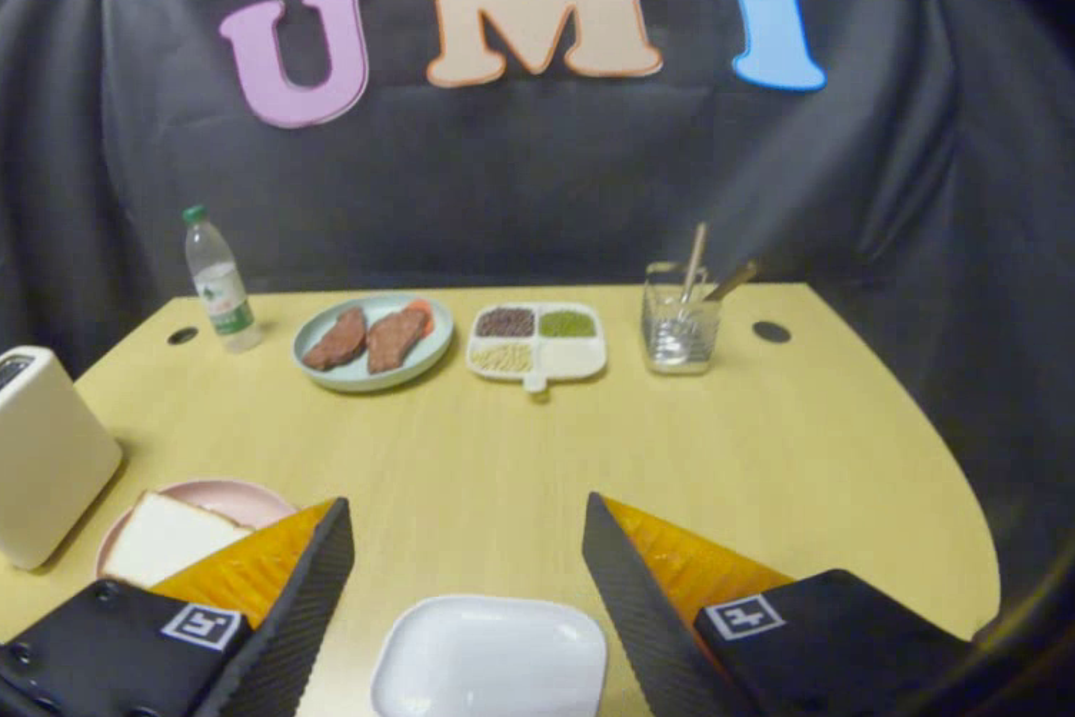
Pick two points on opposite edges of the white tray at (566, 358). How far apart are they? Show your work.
True size ≈ 16.6 cm
Edge pixels: (466, 347), (605, 347)
Apparent size = 605 - 466 = 139 px
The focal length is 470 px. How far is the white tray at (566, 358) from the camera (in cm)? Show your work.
Depth = focal length · true size / apparent size = 470 · 16.6 / 139 = 56.1 cm
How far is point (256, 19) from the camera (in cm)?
55.1
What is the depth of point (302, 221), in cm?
77.1
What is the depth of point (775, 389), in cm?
43.8
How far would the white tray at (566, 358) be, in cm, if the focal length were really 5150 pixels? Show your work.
Depth = focal length · true size / apparent size = 5150 · 16.6 / 139 = 615.0 cm
